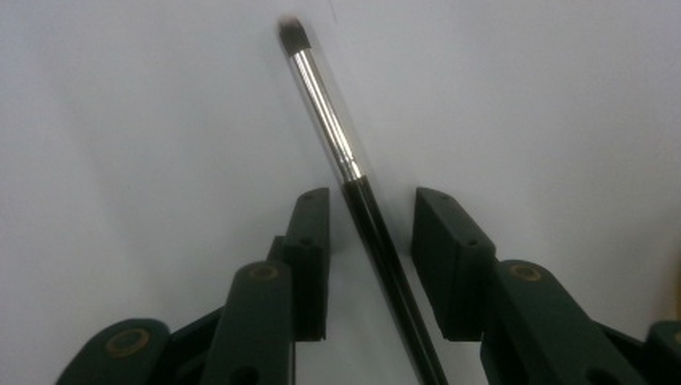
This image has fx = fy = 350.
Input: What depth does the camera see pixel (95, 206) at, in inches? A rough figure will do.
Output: ~4 inches.
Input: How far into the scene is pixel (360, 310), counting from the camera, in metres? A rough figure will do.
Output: ~0.11 metres.
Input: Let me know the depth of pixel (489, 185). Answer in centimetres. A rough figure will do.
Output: ~11 centimetres.
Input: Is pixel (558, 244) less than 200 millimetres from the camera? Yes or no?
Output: Yes.
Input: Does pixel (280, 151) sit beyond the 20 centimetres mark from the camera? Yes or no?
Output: No.
